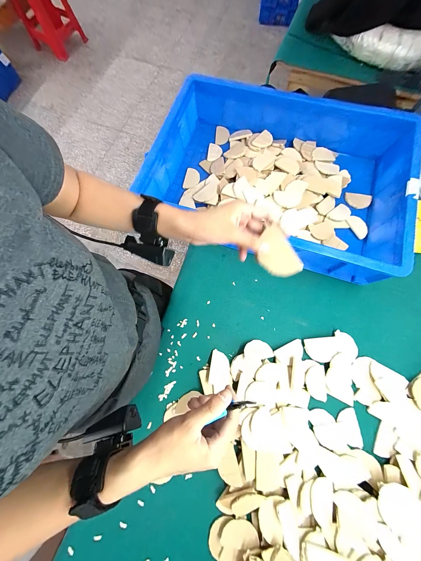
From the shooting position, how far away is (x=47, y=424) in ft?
0.545

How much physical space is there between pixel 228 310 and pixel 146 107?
2.036 m

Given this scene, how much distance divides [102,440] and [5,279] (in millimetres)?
226

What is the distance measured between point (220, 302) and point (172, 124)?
511mm

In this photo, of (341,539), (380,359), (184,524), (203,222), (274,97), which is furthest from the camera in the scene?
(274,97)

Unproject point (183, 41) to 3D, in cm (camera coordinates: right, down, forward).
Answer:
(-25.3, -225.3, 195.1)

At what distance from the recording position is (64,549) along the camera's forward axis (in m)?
0.386

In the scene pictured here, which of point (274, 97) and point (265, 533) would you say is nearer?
point (265, 533)

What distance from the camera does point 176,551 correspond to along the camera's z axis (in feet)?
1.279

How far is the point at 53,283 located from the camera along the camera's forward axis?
0.538 feet

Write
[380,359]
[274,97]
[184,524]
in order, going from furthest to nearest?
1. [274,97]
2. [380,359]
3. [184,524]

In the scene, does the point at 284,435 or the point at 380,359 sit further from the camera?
the point at 380,359

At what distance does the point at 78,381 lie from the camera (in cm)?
19.6

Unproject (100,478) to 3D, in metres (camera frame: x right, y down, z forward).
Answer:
(-0.114, 0.206, 0.215)

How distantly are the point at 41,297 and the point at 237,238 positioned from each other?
0.705ft

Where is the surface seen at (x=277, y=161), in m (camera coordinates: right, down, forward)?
(0.186, -0.328, 0.570)

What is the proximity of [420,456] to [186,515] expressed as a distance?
47.0cm

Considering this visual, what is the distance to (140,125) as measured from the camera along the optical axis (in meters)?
1.677

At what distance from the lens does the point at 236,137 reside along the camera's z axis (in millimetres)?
629

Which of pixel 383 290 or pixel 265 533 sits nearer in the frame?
pixel 265 533

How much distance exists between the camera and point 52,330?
6.53 inches

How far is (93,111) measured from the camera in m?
1.752

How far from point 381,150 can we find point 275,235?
0.572 meters
